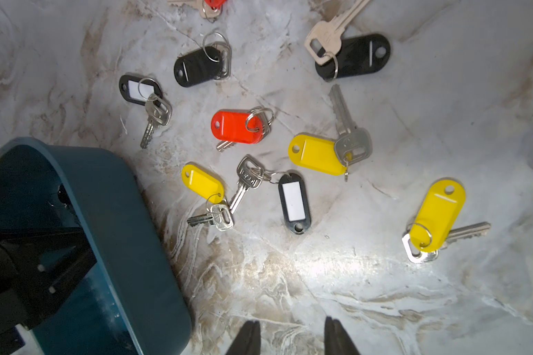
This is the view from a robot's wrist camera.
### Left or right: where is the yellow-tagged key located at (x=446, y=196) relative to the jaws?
right

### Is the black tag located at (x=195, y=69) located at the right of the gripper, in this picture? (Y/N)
N

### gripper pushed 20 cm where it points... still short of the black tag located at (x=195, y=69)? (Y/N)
N

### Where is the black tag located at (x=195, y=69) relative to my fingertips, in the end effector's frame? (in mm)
82 mm left, 92 mm up, 152 mm forward

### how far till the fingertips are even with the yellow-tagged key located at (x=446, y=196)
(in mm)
about 78 mm

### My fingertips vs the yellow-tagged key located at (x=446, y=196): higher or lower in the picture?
lower

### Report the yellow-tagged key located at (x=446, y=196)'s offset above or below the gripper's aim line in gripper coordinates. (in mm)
21 mm up

